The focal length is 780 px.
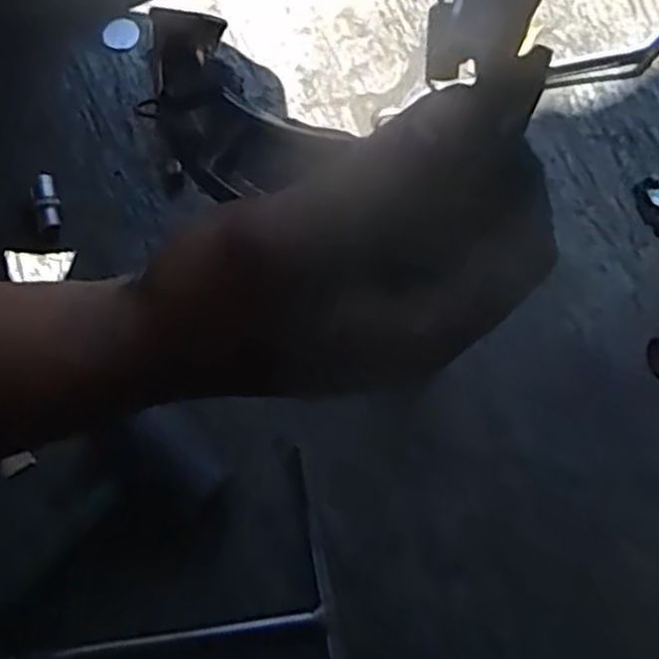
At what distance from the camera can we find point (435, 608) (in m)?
0.50

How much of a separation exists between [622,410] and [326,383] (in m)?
0.34

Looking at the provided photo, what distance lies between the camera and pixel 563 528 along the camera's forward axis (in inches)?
20.74

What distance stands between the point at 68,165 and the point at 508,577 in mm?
396

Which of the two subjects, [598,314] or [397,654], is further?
[598,314]

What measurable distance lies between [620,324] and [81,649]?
395 mm

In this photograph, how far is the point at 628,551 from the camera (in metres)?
0.53

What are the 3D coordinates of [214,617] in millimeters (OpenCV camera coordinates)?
(-70, 163, 471)

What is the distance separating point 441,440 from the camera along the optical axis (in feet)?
1.72

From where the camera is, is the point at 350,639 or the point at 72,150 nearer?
the point at 350,639

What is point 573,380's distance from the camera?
1.768 ft

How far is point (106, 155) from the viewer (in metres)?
0.55

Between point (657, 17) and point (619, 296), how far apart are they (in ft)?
0.74

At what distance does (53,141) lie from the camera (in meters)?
0.54

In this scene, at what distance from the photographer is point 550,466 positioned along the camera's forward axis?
532mm

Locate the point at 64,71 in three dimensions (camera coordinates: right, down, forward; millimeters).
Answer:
(-201, -195, 547)

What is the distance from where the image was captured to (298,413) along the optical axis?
1.663 feet

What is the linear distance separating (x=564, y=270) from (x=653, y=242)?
2.47 inches

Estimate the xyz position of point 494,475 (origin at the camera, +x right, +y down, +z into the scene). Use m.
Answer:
(0.097, 0.087, 0.528)

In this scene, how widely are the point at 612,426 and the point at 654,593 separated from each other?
0.318 ft
